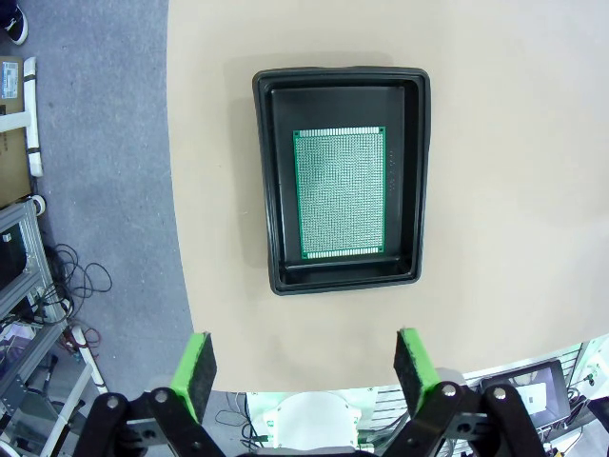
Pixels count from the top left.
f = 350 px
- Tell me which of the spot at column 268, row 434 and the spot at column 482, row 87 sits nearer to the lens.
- the spot at column 482, row 87
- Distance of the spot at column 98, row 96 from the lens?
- 39.7 in
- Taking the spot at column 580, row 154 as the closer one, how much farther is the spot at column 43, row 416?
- 40.9 in
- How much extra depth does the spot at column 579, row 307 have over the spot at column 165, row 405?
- 11.4 in
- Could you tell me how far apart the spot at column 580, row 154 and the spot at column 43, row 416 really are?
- 94.5 in
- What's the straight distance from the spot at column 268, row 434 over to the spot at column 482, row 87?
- 25.6 in
